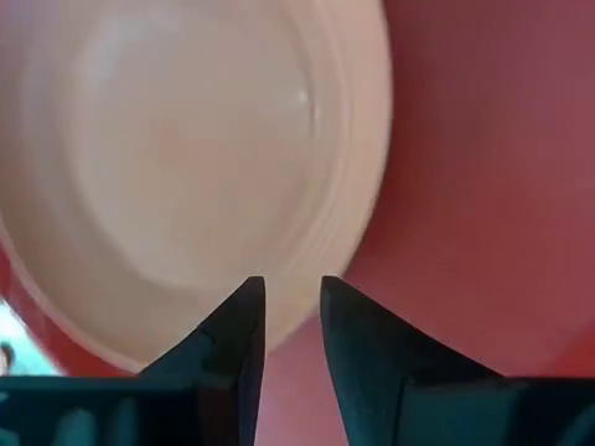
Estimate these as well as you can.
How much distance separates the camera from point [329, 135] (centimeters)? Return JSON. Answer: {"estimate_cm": 18.0}
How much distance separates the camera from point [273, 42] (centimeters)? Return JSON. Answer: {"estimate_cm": 19.1}
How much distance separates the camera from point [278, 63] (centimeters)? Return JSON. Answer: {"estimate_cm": 19.1}
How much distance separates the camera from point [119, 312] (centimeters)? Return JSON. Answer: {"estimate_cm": 21.6}
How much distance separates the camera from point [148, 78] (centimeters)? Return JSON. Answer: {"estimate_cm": 22.2}
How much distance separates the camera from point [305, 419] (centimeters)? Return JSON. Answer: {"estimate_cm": 21.1}
